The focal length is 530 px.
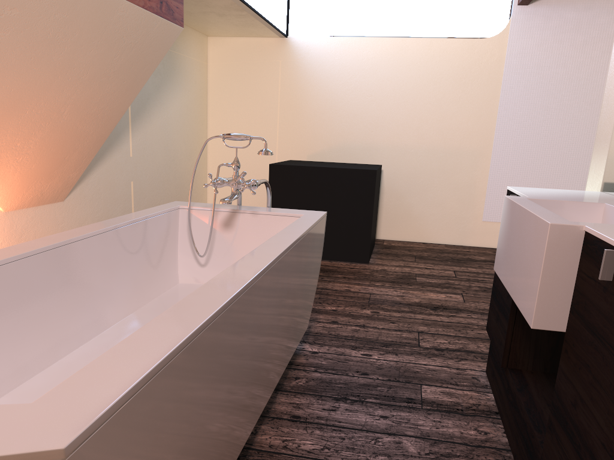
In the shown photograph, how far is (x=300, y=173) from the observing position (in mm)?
4286

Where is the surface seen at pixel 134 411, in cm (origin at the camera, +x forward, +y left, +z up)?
(81, 26, -24)

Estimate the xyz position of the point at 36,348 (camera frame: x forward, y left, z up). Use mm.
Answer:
(1611, 819, -296)

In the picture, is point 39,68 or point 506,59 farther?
point 506,59

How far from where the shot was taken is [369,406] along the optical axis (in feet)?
6.85

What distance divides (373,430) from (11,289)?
1278 millimetres

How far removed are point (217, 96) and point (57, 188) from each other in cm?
267

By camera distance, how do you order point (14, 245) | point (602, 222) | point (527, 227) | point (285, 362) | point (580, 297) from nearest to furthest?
point (580, 297) → point (527, 227) → point (14, 245) → point (602, 222) → point (285, 362)

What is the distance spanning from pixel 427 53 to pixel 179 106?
2.35 metres

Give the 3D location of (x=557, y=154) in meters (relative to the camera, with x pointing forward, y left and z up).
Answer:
(4.92, -2.32, 0.90)

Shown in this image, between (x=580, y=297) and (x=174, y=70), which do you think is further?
(x=174, y=70)

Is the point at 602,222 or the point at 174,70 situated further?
the point at 174,70

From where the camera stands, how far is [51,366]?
165 centimetres

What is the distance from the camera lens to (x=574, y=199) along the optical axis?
1.80 m

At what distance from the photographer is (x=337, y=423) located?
6.42ft

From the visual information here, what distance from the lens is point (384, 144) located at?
5.20 meters

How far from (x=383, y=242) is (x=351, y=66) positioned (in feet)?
5.69

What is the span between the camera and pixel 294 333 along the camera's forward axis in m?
2.20

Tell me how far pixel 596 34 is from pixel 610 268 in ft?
14.9

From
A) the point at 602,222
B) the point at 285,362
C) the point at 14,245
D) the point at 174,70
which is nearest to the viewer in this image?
the point at 14,245

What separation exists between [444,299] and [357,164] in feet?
5.92

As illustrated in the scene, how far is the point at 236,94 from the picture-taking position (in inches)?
211

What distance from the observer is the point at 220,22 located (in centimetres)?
458
